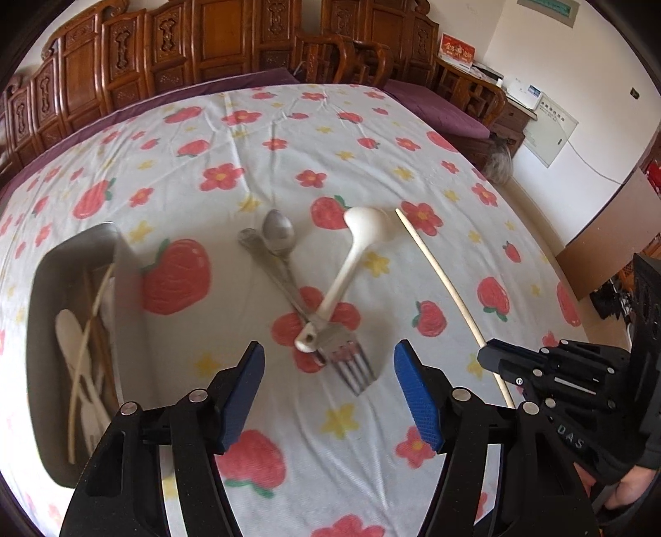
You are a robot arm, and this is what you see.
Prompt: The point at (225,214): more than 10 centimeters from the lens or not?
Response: Yes

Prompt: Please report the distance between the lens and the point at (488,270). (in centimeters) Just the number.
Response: 26

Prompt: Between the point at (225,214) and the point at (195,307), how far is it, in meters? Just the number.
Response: 0.10

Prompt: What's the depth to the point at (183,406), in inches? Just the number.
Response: 3

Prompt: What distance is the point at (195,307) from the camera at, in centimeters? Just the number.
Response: 19

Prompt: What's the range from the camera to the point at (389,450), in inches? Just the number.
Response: 6

